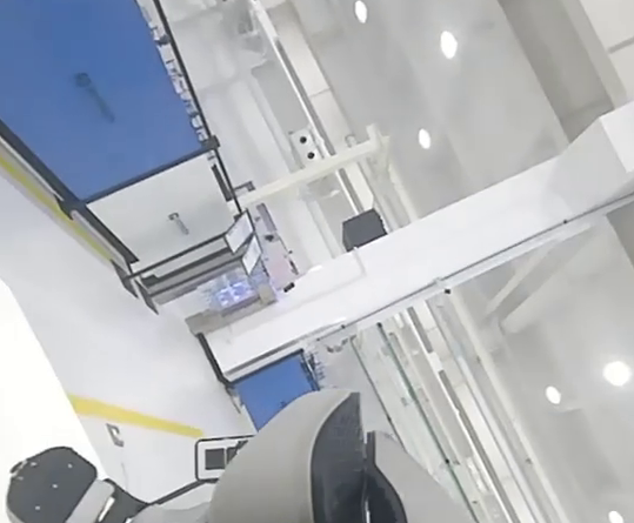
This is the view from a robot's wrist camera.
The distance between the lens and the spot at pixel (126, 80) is 9.0 feet.
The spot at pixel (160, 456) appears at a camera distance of 8.0 feet.
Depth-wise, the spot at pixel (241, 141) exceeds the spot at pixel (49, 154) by 7.4 feet.
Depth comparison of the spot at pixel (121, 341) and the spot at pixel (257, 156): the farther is the spot at pixel (257, 156).
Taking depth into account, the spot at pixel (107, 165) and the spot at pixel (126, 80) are 1.7 feet apart.
